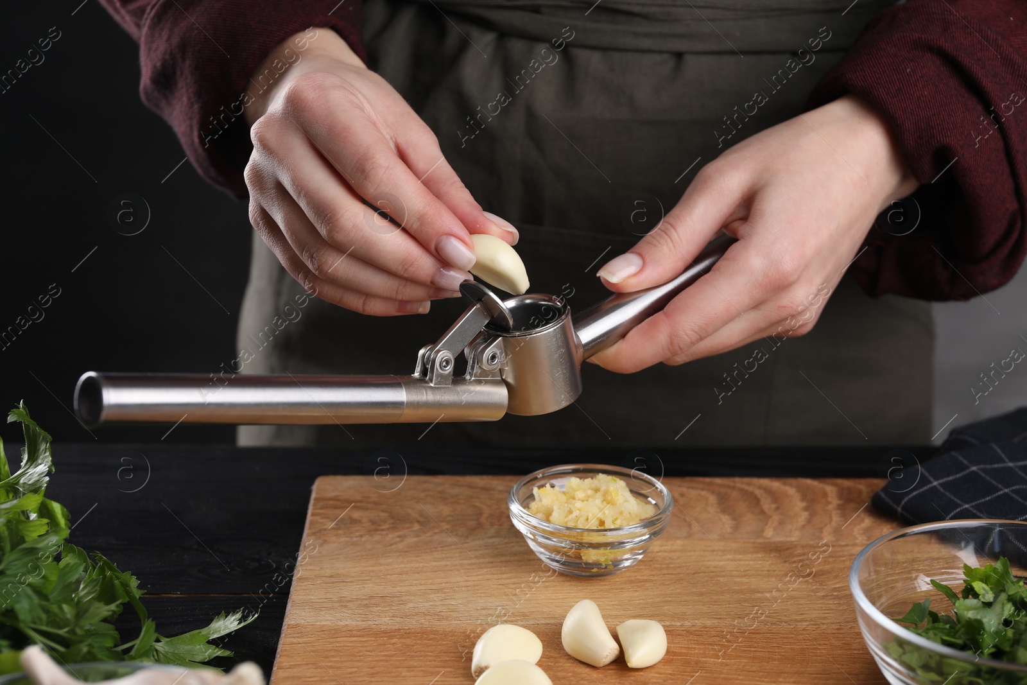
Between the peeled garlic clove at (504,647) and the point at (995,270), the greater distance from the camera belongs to the point at (995,270).
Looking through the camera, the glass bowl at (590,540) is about 0.584 meters away.
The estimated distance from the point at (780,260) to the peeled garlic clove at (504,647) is 0.208 meters.
